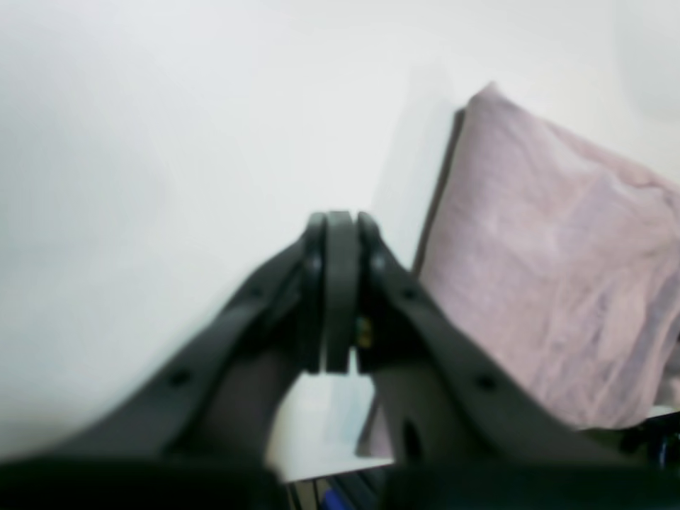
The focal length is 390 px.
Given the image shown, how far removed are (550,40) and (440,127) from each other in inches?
3.21

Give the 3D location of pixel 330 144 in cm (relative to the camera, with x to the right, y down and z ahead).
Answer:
(-0.4, -4.1, 14.5)

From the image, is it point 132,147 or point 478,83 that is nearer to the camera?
point 132,147

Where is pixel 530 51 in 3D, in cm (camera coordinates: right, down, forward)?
(9.2, -9.8, 18.7)

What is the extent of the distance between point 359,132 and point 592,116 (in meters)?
0.156

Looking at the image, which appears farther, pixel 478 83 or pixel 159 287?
pixel 478 83

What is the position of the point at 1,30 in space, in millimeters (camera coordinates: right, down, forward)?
(-85, -56, 94)

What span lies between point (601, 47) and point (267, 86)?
19.6 cm

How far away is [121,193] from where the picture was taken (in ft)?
0.375

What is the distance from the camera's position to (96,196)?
111 mm

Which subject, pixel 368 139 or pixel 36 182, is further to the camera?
pixel 368 139

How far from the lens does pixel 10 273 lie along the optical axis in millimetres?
104

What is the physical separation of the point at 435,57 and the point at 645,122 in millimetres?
177

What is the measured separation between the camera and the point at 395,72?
15.3 cm

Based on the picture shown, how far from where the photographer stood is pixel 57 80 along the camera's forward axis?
102 mm

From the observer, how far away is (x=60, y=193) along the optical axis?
0.107 metres

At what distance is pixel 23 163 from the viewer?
3.99 inches

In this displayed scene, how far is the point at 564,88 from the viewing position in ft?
0.671

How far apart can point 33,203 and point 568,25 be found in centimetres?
24.2

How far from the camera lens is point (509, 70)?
183 millimetres

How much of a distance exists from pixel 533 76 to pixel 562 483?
0.201 metres
